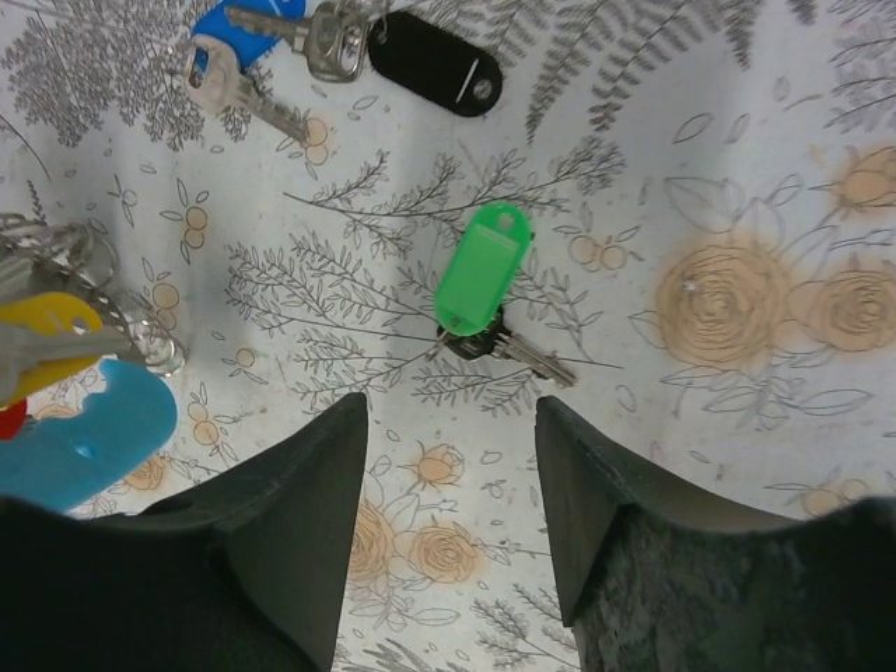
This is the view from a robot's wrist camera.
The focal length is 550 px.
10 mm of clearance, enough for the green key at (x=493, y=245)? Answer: No
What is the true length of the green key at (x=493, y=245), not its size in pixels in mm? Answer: About 48 mm
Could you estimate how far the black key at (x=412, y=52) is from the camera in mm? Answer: About 180 mm
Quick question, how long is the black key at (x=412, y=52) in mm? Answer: About 48 mm
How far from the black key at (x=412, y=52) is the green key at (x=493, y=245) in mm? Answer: About 69 mm
